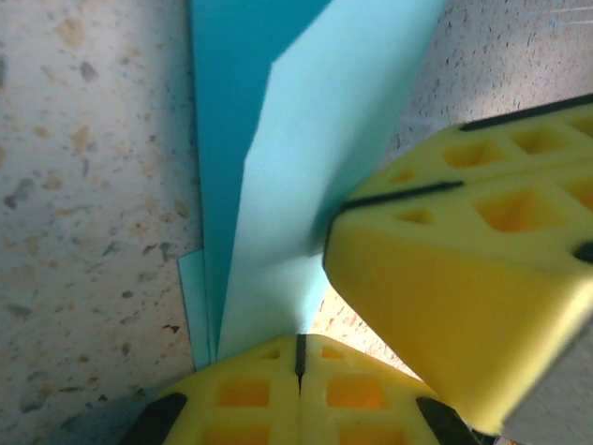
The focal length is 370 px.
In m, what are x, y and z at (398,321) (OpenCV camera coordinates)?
(0.017, 0.017, 0.061)

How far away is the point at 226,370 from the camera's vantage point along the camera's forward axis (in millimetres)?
71

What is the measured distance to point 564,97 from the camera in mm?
289

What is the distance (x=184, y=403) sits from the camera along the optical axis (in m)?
0.061

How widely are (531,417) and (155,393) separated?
0.063m

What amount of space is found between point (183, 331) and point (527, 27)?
0.206 m

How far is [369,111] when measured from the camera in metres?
0.062

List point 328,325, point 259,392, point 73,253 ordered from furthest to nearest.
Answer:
point 328,325
point 259,392
point 73,253

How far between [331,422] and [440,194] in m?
0.041

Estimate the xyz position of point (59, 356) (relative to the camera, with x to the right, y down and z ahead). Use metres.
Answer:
(-0.035, 0.020, 0.053)

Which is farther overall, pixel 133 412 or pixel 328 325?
pixel 328 325

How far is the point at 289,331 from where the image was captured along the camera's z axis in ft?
0.287

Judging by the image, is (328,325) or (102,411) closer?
(102,411)

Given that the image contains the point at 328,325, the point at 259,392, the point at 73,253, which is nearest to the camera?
the point at 73,253

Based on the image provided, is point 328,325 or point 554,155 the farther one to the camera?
point 328,325

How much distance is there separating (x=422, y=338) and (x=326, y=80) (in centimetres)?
4.3

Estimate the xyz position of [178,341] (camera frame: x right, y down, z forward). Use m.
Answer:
(-0.022, 0.022, 0.068)

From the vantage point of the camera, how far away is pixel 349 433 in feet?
0.190

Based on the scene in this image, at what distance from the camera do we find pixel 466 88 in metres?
0.139

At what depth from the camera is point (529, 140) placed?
0.238ft

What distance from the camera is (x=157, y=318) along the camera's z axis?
0.208 ft
